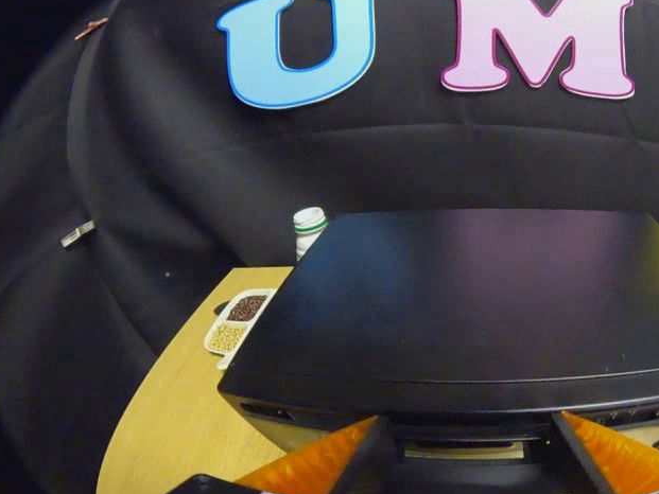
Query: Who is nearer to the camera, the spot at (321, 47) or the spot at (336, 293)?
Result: the spot at (336, 293)
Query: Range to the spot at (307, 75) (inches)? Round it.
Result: 23 inches
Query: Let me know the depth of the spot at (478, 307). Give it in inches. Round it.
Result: 7 inches
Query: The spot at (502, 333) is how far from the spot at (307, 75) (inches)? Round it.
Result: 24 inches
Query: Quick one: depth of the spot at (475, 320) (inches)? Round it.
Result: 7 inches
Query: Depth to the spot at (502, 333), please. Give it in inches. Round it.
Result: 6 inches
